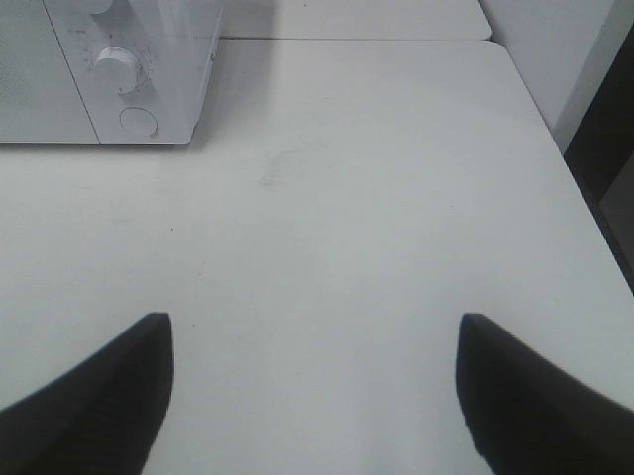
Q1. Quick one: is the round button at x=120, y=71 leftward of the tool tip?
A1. Yes

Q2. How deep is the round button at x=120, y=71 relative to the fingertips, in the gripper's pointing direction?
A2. 35.0 centimeters

